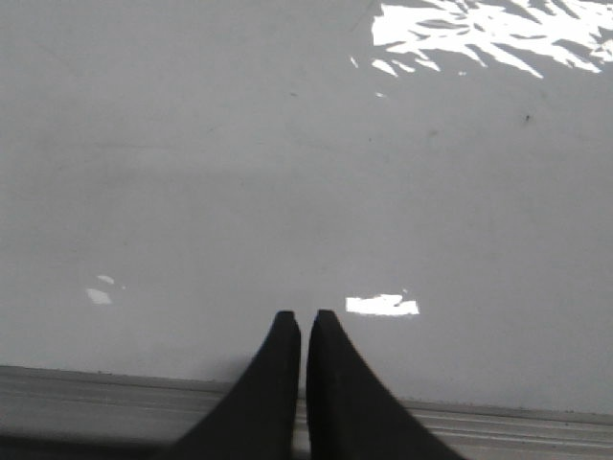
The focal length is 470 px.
Q: Distance of the spot at [21, 150] from the lens? Report lengths in centimetres.
A: 15.6 cm
Q: Less than 15 cm between the lens and the spot at [211, 431]?
A: Yes
Q: Less than 30 cm from the camera: is that where the spot at [35, 431] is?
A: Yes
Q: Give the depth of the spot at [589, 42] relative to the camera. Report lengths in centimetres.
A: 16.6 cm
